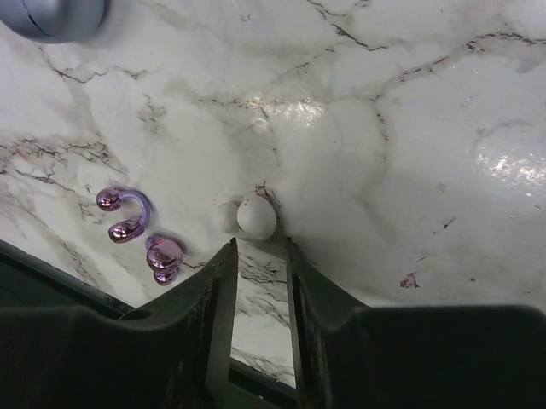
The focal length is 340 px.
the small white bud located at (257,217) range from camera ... 5.5 inches
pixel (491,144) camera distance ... 4.0 inches
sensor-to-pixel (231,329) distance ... 4.8 inches
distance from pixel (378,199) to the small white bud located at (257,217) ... 1.9 inches
